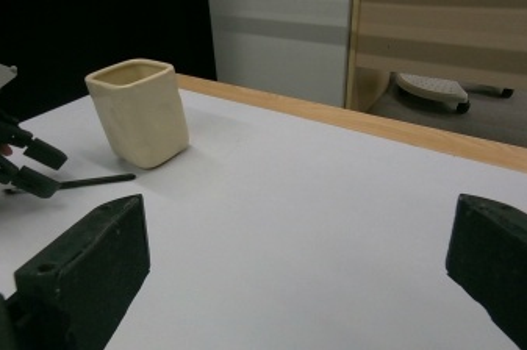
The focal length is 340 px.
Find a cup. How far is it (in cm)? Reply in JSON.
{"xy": [139, 114], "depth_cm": 36.8}
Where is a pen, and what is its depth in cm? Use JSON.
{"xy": [94, 182], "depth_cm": 39.7}
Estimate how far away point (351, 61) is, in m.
1.478
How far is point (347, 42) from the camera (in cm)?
142.8
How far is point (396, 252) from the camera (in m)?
0.288
